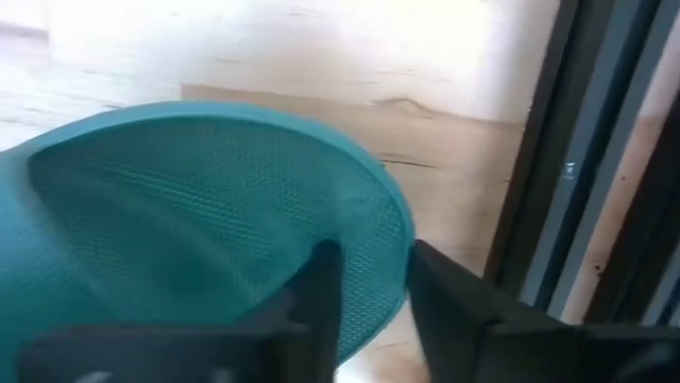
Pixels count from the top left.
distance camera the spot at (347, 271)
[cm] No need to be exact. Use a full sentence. The distance from the camera to the spot at (347, 271) is 11cm.
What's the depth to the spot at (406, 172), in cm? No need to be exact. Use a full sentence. Seen from the camera, the spot at (406, 172) lies at a depth of 11cm.
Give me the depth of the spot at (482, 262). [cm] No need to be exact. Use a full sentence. The estimated depth of the spot at (482, 262) from the camera is 13cm.
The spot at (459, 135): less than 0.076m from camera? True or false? false
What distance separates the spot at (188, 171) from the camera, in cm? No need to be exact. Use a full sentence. The estimated depth of the spot at (188, 171) from the camera is 9cm.
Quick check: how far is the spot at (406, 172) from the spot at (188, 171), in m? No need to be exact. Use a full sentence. A straight line from the spot at (406, 172) to the spot at (188, 171) would be 0.06m long.
